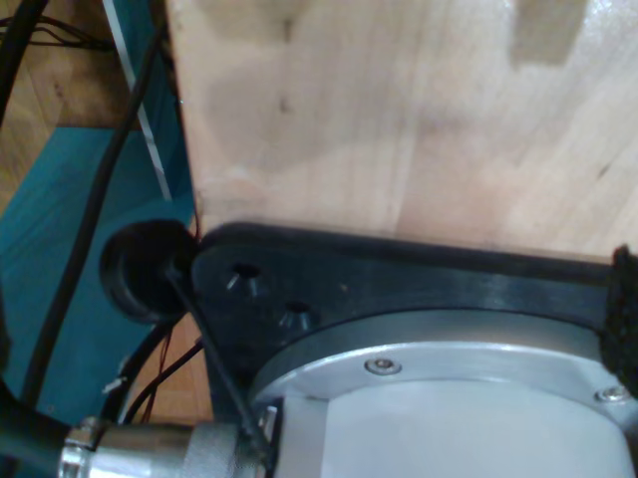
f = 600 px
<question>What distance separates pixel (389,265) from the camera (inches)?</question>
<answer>4.9 in</answer>
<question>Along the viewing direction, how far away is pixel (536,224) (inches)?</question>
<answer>4.7 in</answer>
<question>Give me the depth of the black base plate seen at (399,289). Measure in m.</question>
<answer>0.129 m</answer>
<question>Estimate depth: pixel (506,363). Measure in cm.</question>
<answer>13.0 cm</answer>
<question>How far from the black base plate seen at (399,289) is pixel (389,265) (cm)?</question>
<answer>0.8 cm</answer>
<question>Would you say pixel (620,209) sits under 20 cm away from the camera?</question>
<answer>yes</answer>
